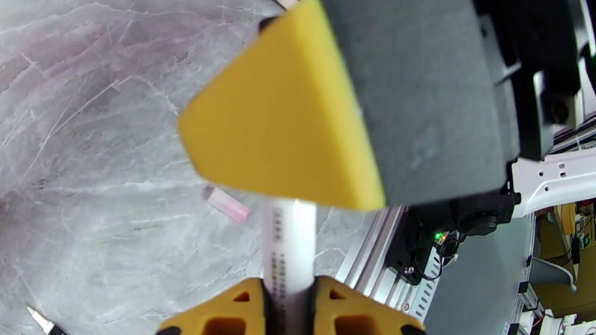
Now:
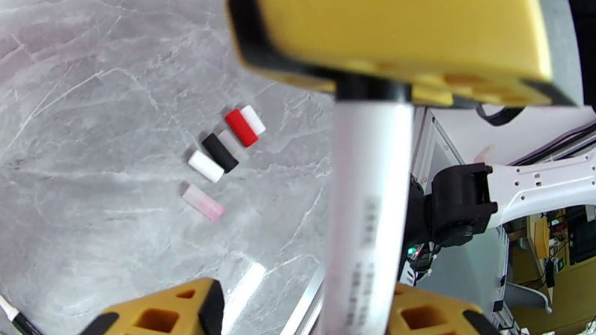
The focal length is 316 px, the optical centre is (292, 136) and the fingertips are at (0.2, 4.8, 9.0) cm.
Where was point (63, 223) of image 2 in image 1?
[91, 237]
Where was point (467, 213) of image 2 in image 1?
[490, 204]
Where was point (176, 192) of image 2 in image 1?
[201, 197]
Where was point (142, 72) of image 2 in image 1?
[158, 77]
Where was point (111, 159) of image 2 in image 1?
[133, 170]
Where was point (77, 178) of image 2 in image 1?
[101, 191]
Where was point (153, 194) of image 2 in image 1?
[178, 200]
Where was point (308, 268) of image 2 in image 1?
[334, 261]
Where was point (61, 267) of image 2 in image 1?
[93, 279]
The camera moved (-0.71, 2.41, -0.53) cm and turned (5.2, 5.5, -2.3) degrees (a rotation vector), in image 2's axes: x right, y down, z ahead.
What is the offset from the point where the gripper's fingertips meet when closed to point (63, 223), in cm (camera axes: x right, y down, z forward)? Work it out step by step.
Same point in image 1: (91, 237)
Lens distortion: small
Without the rotation = (91, 237) rotated by (-5.2, -5.5, 2.3) degrees = (32, 269)
Shift in y = 269 - 223 = 46 px
Pixels from centre = 269 - 136 = 133 px
Depth = (focal length * move down - pixels from centre * move ahead) / shift = (316 * 2.41 - 133 * (-0.53)) / 46 = (761.56 - (-70.49)) / 46 = 832.05 / 46 = 18.1 cm
Right of the camera: about -17.5 cm
Down from the camera: about 6.6 cm
From the fingertips = (right, down, depth) - fingertips = (-17.5, 6.6, 18.1) - (0.2, 4.8, 9.0) = (-17.7, 1.8, 9.1) cm
Between the fingers? no
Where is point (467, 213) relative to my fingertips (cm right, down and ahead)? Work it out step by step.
Same point in image 1: (490, 204)
Lens distortion: too large to triangulate
Depth by eye: about 28.5 cm
Right of the camera: about 18.4 cm
Down from the camera: about 8.1 cm
From the fingertips = (right, down, depth) - fingertips = (18.4, 8.1, 28.5) - (0.2, 4.8, 9.0) = (18.2, 3.3, 19.5) cm
Between the fingers? no
